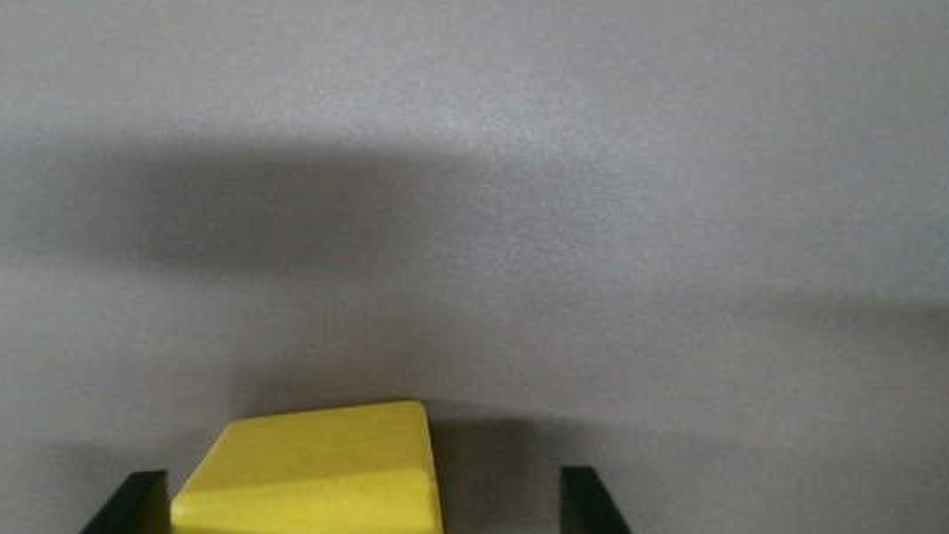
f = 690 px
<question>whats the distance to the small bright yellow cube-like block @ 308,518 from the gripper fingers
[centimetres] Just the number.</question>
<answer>3</answer>
